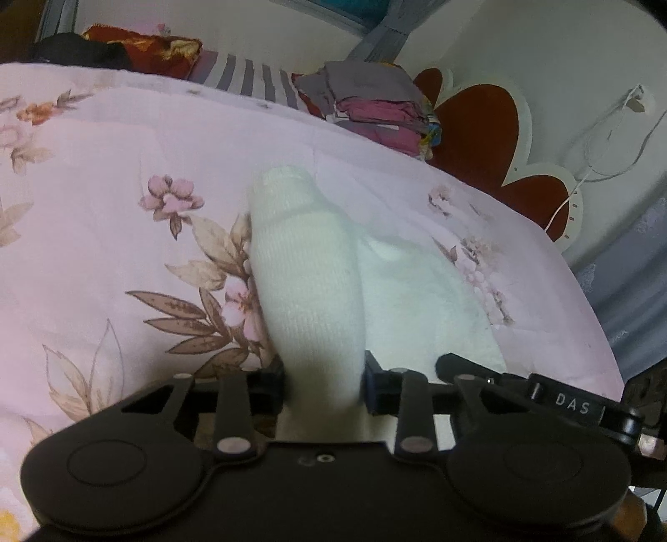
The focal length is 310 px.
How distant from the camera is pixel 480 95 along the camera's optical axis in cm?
119.3

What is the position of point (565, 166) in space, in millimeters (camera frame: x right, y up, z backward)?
(954, 464, -903)

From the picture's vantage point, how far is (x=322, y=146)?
1.233 ft

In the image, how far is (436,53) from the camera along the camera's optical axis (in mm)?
1499

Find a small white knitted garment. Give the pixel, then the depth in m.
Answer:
[304,275], 0.158 m

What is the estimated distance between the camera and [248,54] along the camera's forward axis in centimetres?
135.6

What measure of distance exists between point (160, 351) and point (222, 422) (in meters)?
0.100

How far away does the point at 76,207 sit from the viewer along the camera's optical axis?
16.2 centimetres

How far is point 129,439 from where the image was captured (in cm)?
5.4

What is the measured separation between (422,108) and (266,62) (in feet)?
3.043

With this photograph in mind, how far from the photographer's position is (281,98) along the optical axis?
1.145 m

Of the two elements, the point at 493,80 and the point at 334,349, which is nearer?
the point at 334,349

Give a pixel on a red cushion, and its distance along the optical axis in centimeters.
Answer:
[142,48], 73.8 centimeters

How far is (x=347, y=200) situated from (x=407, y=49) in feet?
5.954

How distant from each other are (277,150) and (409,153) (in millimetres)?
1108

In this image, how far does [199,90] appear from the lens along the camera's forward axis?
342mm

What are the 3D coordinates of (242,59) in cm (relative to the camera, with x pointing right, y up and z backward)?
(-45.5, 119.8, -131.0)

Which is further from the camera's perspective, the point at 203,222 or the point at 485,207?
the point at 485,207

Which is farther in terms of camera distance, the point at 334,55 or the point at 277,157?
the point at 334,55
